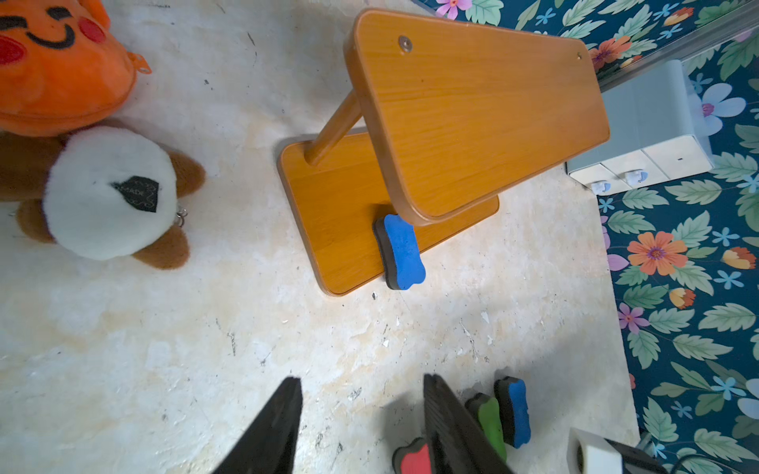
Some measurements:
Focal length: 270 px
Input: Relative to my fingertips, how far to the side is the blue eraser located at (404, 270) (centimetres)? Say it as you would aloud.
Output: Four centimetres right.
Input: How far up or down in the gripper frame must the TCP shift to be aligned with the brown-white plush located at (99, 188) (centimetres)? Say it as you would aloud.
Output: Five centimetres up.
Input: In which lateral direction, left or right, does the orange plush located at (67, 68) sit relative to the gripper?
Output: Left.
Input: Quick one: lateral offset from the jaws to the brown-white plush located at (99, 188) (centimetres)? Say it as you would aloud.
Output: Fifteen centimetres left.
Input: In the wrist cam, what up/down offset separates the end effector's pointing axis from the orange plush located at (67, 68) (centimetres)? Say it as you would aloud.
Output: Ten centimetres up.
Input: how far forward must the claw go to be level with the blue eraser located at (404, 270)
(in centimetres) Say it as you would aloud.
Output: Fifteen centimetres.
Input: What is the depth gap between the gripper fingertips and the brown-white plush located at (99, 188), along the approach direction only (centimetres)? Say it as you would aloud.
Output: Eight centimetres.
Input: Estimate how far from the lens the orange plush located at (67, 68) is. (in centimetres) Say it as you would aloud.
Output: Fourteen centimetres.
